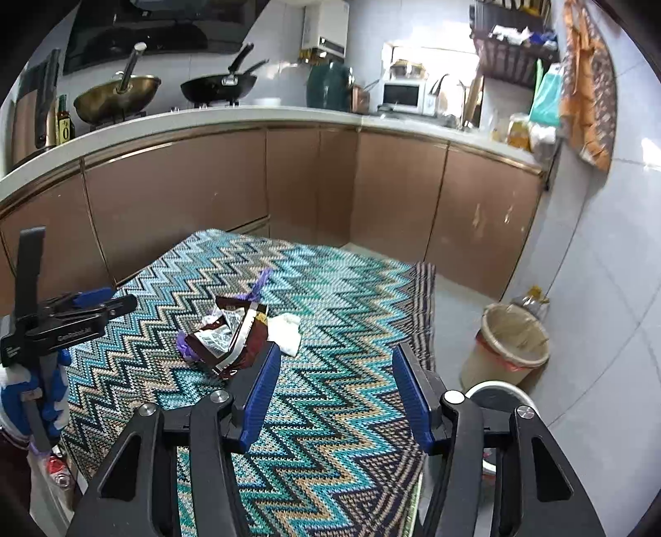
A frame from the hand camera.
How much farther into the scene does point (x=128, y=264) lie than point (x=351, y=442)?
Point (x=128, y=264) is farther by 0.252 meters.
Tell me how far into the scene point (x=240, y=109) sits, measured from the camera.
That's 0.566 meters.
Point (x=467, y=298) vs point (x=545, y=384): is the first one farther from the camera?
Yep.
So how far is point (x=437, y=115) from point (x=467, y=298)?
My estimate is 1.121 meters.
